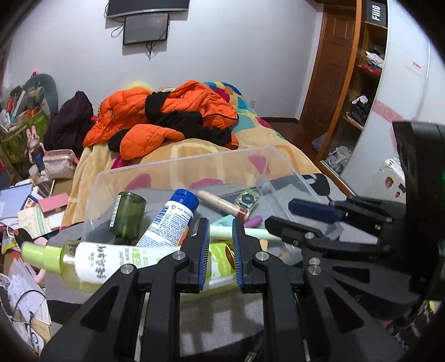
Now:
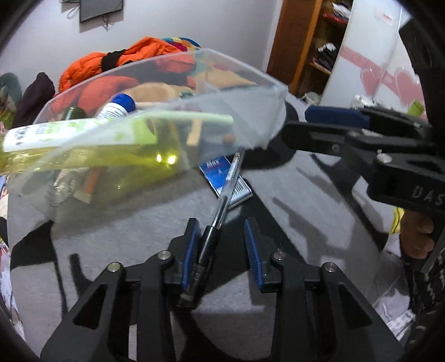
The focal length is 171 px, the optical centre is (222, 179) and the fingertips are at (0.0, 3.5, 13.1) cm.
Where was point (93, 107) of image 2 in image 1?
[147, 183]
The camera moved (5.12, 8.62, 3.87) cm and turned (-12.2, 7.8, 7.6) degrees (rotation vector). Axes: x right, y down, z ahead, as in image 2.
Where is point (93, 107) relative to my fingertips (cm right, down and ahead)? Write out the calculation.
Same point in image 1: (147, 183)
Lens distortion: too large to triangulate
Estimated depth ≈ 17.2 cm
Right of the camera ≈ -18.1 cm
Down from the camera ≈ -10.1 cm
Offset = (right, down, depth) − fingertips = (-18.1, -10.1, 17.2) − (0.0, 3.5, 13.1) = (-18.1, -13.6, 4.1) cm
Between the fingers? no
